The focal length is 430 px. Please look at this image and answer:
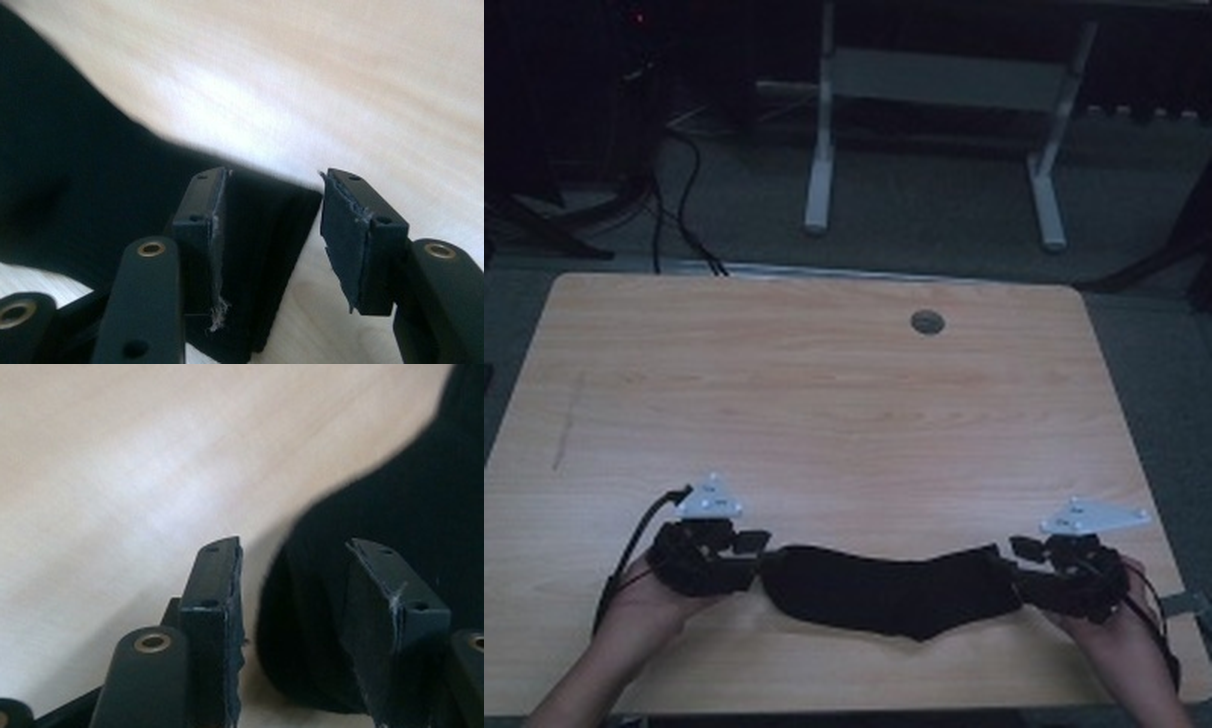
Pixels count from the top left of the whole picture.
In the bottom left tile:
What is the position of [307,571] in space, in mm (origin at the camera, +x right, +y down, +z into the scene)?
(25, 9, 161)

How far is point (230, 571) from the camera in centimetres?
9.2

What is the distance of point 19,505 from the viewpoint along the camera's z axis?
0.506 feet

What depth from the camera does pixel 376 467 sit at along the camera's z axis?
0.20 metres

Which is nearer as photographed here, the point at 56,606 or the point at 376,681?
the point at 376,681

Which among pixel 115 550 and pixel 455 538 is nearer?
pixel 115 550

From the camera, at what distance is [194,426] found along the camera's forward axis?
0.630ft

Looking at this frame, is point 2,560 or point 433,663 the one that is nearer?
point 433,663

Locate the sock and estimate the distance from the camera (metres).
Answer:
[469, 513], 0.198 metres

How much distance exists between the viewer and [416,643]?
75mm

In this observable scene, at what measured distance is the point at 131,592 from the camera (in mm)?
146

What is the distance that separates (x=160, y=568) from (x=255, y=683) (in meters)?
0.05

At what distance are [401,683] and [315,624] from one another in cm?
6.4

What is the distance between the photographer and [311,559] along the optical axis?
0.539ft

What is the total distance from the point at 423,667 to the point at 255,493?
11.6cm

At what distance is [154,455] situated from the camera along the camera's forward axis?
17.9 centimetres

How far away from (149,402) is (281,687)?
0.14 m

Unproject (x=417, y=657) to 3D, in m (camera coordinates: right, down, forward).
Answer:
(0.032, 0.020, 0.076)
